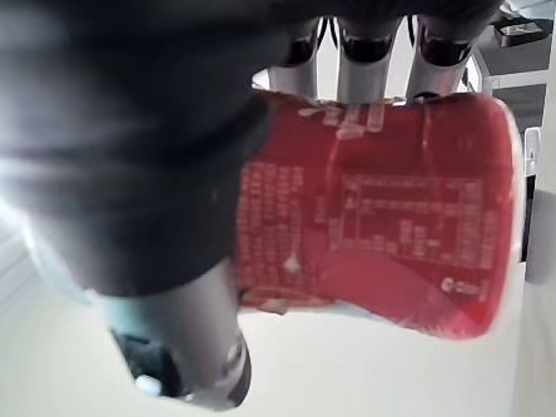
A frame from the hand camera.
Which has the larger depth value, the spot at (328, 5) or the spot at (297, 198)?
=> the spot at (297, 198)
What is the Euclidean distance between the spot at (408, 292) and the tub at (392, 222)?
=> 1.9 centimetres
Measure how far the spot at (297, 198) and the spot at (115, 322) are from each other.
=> 4.8 centimetres
